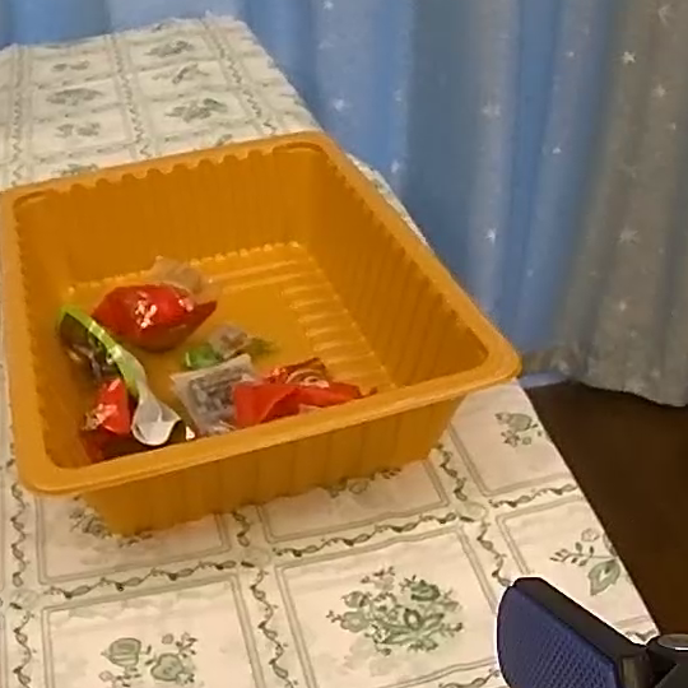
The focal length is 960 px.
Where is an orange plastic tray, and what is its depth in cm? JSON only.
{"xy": [314, 260], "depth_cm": 58.9}
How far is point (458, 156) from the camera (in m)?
1.182
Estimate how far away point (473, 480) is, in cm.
43.1
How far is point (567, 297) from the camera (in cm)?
149.8
